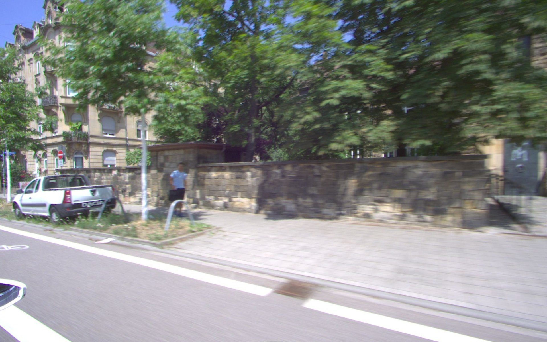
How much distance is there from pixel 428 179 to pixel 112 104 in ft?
27.8

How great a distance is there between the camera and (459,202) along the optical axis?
6.66 meters

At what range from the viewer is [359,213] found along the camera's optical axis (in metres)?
7.89

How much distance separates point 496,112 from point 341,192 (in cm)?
394

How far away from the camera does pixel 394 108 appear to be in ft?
26.0

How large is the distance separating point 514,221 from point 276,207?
6.72 meters

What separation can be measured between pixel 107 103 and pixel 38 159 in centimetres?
3562

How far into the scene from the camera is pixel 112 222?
809cm

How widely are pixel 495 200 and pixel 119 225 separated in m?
13.1

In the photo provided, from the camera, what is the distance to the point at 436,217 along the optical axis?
6.92 metres

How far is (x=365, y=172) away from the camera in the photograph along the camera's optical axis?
7.73 m

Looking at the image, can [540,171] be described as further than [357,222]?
Yes

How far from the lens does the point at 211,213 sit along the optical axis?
10.2 m

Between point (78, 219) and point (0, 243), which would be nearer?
point (0, 243)

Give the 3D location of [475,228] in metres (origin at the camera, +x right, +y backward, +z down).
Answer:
(4.63, -6.44, 1.15)

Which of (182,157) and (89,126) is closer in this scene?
(182,157)

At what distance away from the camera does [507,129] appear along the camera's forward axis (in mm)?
5730

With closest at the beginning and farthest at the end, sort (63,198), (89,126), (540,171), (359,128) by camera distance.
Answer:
1. (359,128)
2. (63,198)
3. (540,171)
4. (89,126)

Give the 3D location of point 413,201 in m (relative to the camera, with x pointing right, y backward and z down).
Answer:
(3.58, -7.17, 0.61)

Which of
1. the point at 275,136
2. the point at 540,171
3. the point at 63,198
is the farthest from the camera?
the point at 275,136

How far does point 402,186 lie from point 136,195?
38.3 feet

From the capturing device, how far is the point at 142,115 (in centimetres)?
760

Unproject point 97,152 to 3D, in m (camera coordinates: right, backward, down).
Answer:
(-19.30, -30.51, -2.52)
